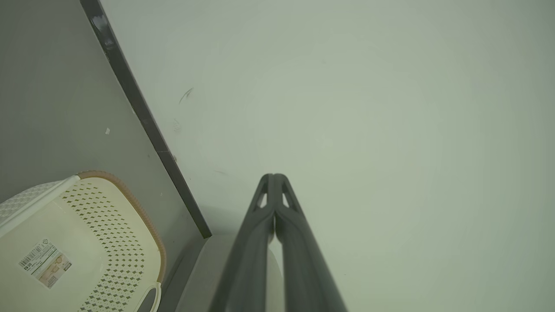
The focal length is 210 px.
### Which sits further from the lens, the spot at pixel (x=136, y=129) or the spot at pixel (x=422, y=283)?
the spot at pixel (x=422, y=283)

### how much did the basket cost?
can't tell from the photo

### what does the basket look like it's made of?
It looks like molded plastic.

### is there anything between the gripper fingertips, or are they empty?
empty, nothing held

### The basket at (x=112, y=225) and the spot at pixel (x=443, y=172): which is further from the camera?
the spot at pixel (x=443, y=172)

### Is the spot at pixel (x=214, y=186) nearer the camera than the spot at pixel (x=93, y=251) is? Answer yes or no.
no

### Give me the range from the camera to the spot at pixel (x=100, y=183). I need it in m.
0.365 metres

